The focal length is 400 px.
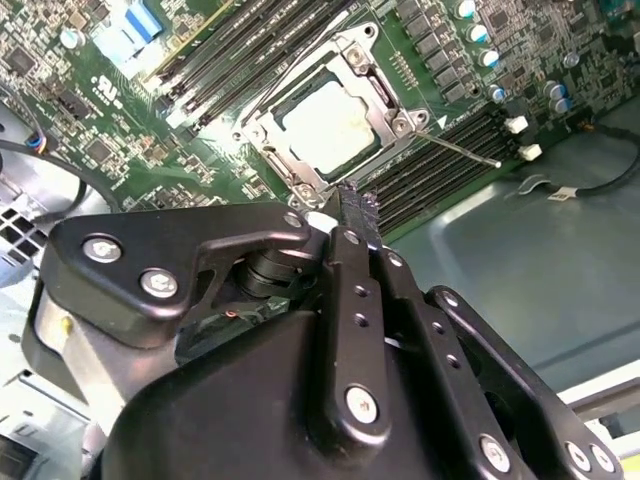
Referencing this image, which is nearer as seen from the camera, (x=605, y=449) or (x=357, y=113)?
(x=605, y=449)

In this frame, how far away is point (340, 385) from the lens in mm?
64

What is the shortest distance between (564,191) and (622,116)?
5.7 cm

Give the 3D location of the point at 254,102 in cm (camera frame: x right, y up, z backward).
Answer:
(-3.6, 7.7, -22.4)

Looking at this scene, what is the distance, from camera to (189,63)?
21.1cm

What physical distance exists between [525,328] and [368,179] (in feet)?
0.409

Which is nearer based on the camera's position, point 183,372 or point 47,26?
point 183,372

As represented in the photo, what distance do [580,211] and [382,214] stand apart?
0.362ft

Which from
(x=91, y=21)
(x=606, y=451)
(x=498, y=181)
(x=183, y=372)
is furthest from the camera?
(x=498, y=181)

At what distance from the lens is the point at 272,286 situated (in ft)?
0.358

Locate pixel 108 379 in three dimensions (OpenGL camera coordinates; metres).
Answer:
(-0.034, -0.023, -0.064)

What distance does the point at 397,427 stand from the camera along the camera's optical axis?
0.229 feet

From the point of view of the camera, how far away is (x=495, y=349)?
10.2cm

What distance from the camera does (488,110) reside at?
0.740 feet

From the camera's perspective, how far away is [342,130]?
227 mm

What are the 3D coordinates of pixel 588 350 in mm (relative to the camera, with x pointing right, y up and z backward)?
(99, -41, -143)

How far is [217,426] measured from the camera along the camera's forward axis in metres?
0.056

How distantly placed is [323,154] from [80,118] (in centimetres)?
14.4

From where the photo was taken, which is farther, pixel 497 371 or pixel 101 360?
pixel 497 371

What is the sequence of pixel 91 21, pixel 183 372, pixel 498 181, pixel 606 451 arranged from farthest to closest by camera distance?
pixel 498 181 > pixel 91 21 > pixel 606 451 > pixel 183 372

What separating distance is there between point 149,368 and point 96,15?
0.211 meters

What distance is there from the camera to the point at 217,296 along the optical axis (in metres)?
0.102

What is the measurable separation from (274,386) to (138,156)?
21.8 centimetres
